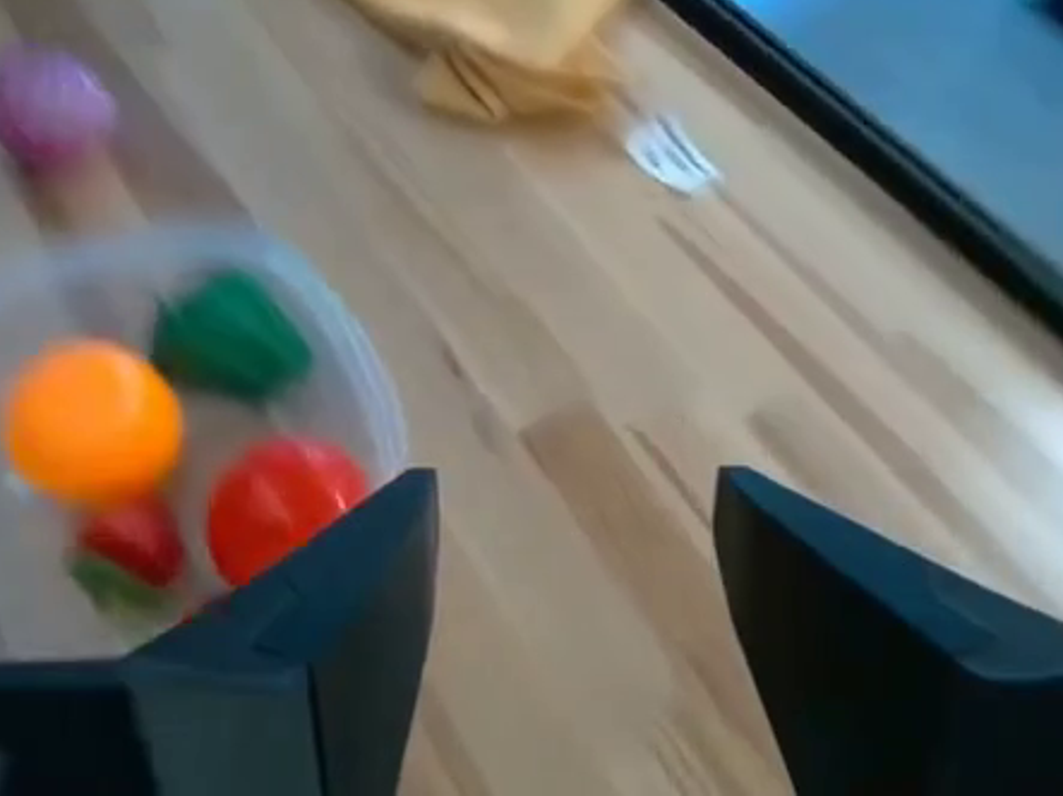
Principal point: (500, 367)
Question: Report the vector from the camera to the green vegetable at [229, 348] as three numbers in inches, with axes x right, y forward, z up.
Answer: -3.9, 10.9, 0.3

